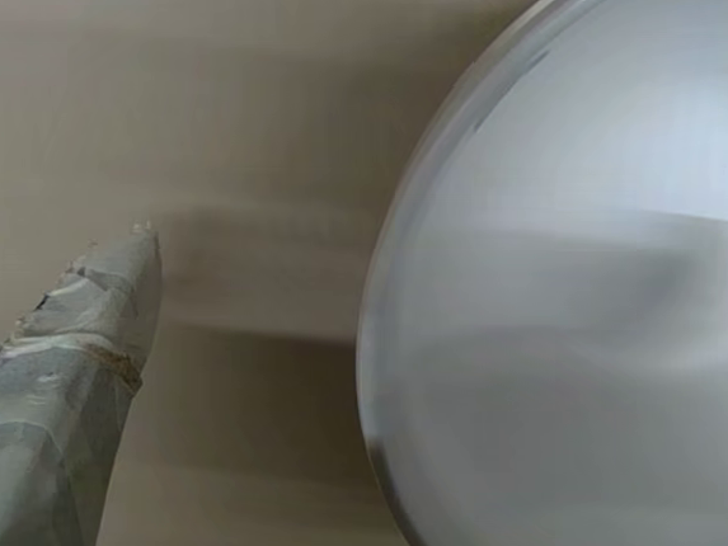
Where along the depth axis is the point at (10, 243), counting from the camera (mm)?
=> Maybe 165 millimeters.
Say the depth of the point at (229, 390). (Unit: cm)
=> It's about 17.8 centimeters away.
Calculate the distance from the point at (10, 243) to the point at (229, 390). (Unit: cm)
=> It's about 5.2 centimeters.
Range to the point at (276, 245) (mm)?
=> Roughly 165 millimeters.
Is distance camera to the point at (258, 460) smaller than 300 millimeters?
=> yep
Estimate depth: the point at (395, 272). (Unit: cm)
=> 10.6 centimeters from the camera.
